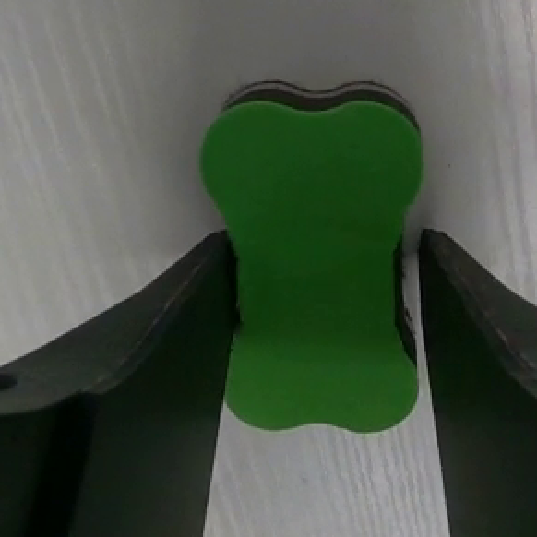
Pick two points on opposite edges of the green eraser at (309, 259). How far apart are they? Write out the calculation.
Real span ~ 7.0 cm
Endpoints: (306, 422), (313, 92)
Span in pixels = sqrt((313 - 306)**2 + (422 - 92)**2) = 330 px
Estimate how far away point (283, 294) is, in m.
0.143
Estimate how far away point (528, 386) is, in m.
0.073
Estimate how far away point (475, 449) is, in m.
0.095
